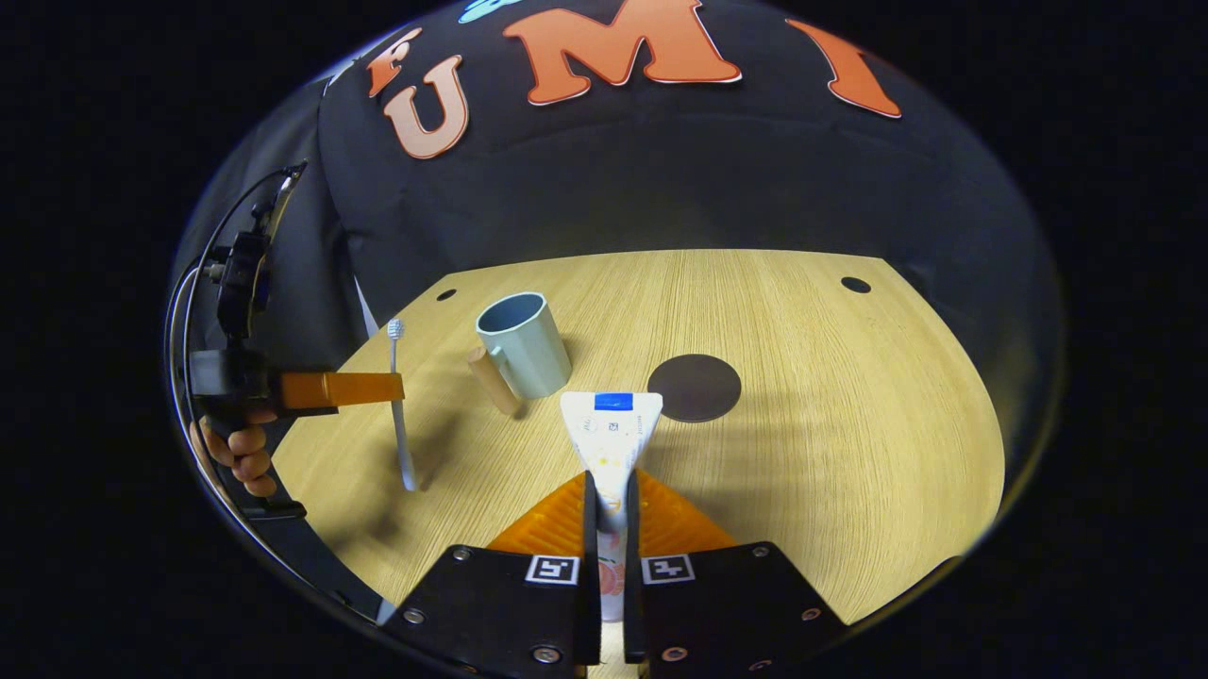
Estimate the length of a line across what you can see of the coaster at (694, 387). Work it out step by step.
Actual size ≈ 9.6 cm
Edges: (647, 388), (741, 388)
Size in the image = 741 - 647 = 94 px
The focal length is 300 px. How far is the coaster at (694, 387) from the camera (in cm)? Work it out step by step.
Depth = focal length * actual size / size in the image = 300 * 9.6 / 94 = 30.6 cm
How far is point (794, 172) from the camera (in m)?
0.372
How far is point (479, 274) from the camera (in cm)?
71.8
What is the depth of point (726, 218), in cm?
49.5
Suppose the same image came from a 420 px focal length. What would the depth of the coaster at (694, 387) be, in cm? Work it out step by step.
Depth = focal length * actual size / size in the image = 420 * 9.6 / 94 = 42.9 cm
